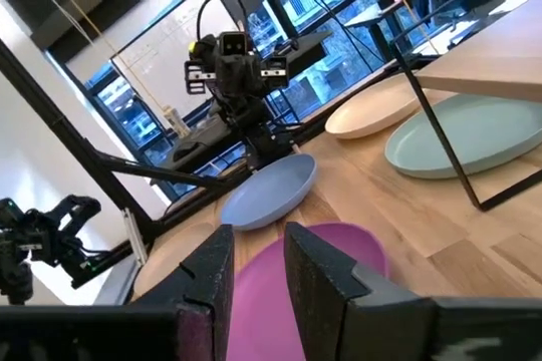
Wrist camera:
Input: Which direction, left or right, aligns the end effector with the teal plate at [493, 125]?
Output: Right
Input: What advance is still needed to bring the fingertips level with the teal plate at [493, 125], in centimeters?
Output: About 29.3 cm
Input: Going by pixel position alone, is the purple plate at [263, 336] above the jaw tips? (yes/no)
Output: No
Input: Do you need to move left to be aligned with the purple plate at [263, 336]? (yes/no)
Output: No
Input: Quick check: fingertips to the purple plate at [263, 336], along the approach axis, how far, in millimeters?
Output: About 162 mm
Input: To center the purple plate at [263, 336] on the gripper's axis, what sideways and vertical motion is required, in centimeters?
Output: Right: 2.6 cm, down: 21.3 cm
